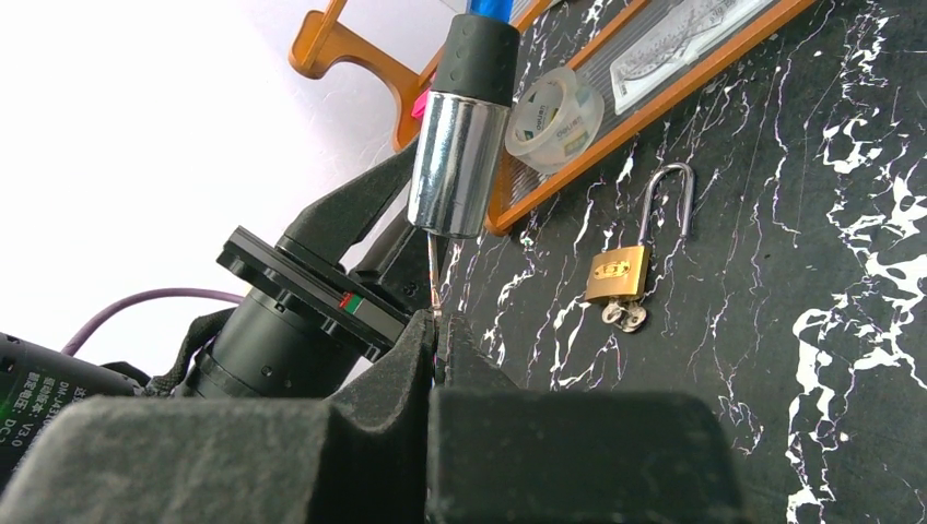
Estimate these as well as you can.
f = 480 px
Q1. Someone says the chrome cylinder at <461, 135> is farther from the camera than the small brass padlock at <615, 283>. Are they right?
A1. no

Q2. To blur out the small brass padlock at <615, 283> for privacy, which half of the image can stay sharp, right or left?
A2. left

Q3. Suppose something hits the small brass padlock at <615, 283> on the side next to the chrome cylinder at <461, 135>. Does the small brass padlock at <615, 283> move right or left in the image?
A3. right

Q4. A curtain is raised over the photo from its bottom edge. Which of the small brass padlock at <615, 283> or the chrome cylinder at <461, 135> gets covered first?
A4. the small brass padlock

